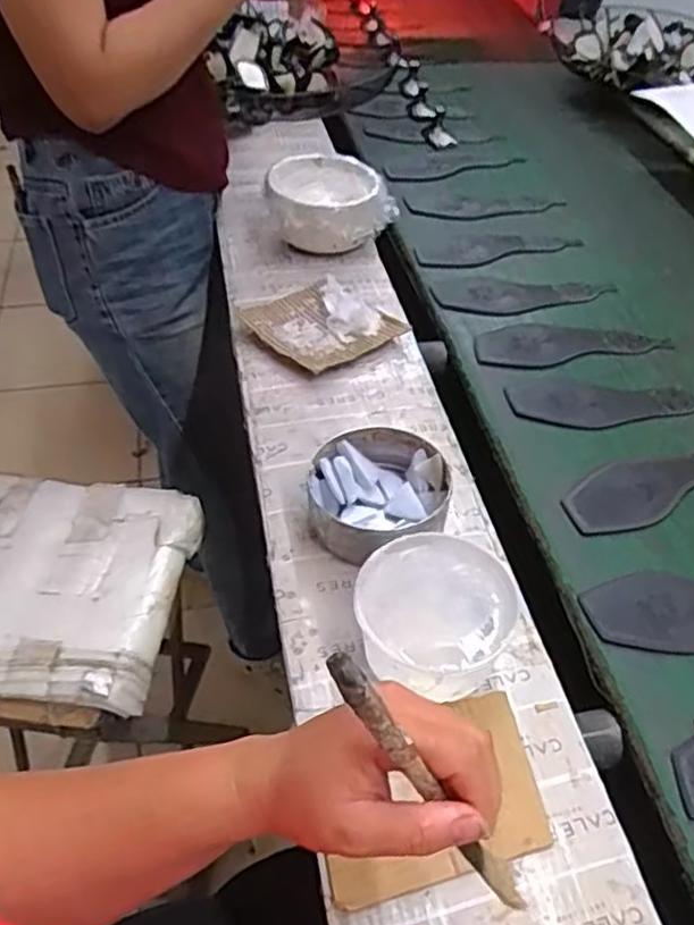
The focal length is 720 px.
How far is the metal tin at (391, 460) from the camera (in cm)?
61.0
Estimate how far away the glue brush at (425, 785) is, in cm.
31.0
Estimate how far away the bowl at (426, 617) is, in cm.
53.5
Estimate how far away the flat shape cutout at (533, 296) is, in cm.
91.6
